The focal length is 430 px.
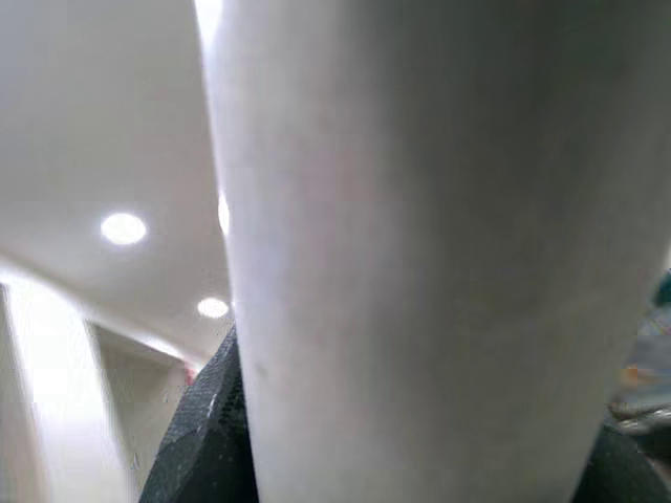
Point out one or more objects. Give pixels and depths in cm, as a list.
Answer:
- leg [420,253]: 4.4 cm

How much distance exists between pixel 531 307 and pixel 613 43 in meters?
0.026

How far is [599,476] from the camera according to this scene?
6.5cm

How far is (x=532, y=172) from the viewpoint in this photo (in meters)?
0.041

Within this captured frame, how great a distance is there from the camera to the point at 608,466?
6.5 centimetres

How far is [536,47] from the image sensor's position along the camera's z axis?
38 millimetres

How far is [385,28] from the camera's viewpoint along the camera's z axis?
0.040 m

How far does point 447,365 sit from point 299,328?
18 mm

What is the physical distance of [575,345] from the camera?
0.050m

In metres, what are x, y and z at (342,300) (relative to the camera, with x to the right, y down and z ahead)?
(0.001, 0.006, 0.049)

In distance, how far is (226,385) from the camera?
66mm

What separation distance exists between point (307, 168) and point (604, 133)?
29 mm

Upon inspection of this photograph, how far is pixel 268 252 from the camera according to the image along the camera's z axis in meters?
0.052

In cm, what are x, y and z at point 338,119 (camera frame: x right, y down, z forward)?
(0.0, -1.3, 4.3)

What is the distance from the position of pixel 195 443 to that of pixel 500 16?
0.063 m
